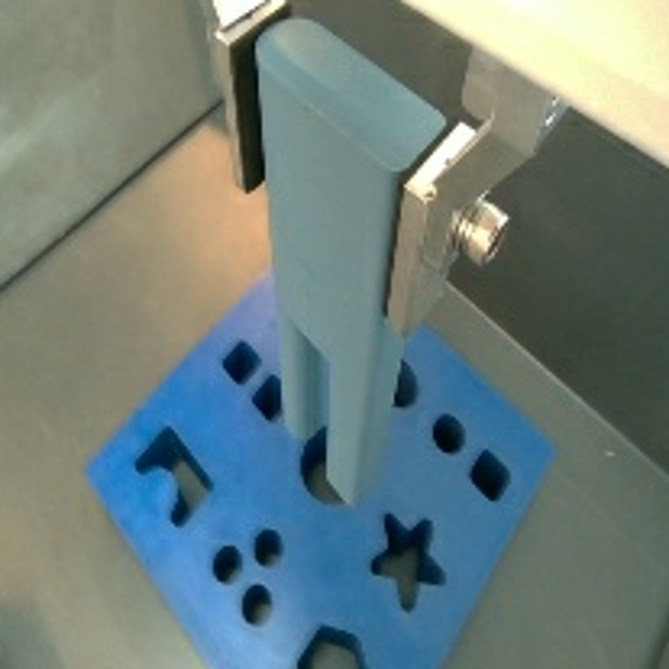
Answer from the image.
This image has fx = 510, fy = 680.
Prompt: distance point x=576, y=357 and point x=392, y=150
(A) 0.365 meters
(B) 0.175 meters
Response: A

Prompt: camera-to-point x=166, y=292 minus camera-to-point x=437, y=502?
(A) 0.060 meters
(B) 0.016 meters
(C) 0.118 meters
(D) 0.031 meters
Response: C

Prompt: i need the depth for point x=392, y=150
(A) 0.236 meters
(B) 0.110 meters
Response: B

Prompt: What's the range from the camera to point x=631, y=37?
(A) 0.048 meters
(B) 0.034 meters
(C) 0.069 meters
Response: C

Prompt: I'm wondering how far point x=437, y=502 is from point x=231, y=505.
(A) 0.137 meters
(B) 0.289 meters
(C) 0.065 meters
Response: A

Prompt: Depth order question: does point x=576, y=357 come after point x=227, y=476 going away from the camera?
(A) No
(B) Yes
Response: B

